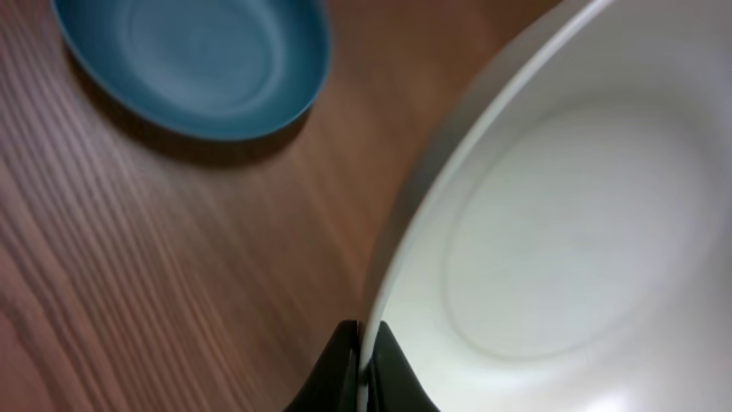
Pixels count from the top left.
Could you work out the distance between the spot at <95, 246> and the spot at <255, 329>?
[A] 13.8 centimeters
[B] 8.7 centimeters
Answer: [A] 13.8 centimeters
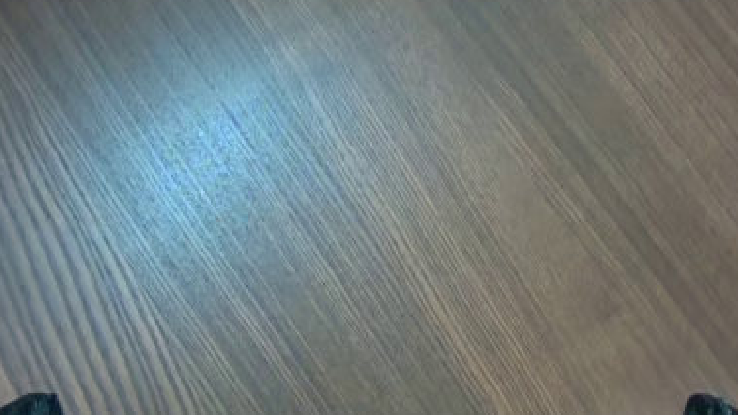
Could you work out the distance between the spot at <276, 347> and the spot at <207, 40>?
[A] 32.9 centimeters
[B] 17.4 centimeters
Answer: [B] 17.4 centimeters
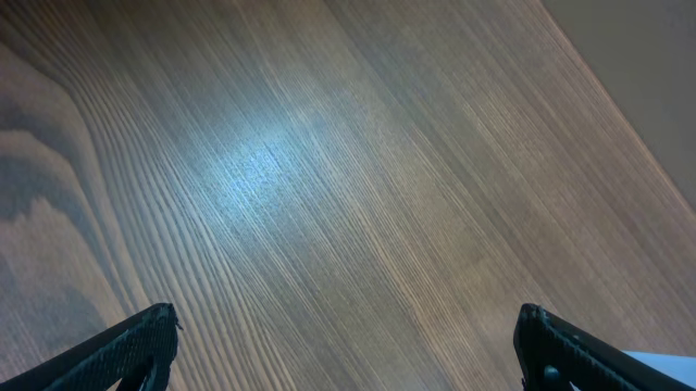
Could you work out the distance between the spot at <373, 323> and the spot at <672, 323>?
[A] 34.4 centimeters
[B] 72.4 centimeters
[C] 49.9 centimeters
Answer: [A] 34.4 centimeters
